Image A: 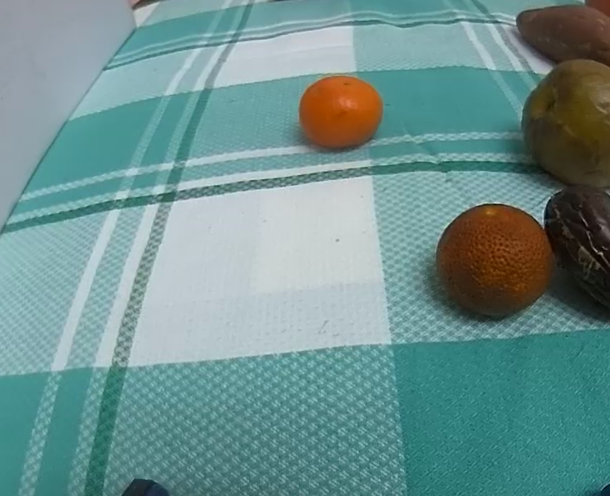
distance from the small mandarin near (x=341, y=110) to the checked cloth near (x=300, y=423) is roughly 0.123 m
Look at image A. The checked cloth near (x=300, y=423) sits 0.120 m from the camera.
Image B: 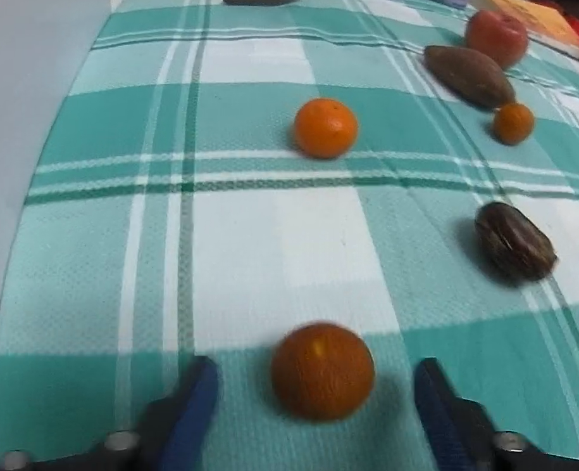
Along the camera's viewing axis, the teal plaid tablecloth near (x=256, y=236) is 0.162 m out.
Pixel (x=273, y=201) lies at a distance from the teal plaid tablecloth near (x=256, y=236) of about 0.022 m.
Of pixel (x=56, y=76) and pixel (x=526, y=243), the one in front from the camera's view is pixel (x=526, y=243).
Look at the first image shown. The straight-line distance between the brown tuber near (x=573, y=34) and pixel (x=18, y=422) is 0.303 m.
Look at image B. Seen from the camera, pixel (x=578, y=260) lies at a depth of 0.178 m.
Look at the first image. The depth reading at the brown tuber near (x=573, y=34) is 0.237 m.
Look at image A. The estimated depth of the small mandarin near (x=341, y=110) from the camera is 0.195 m.
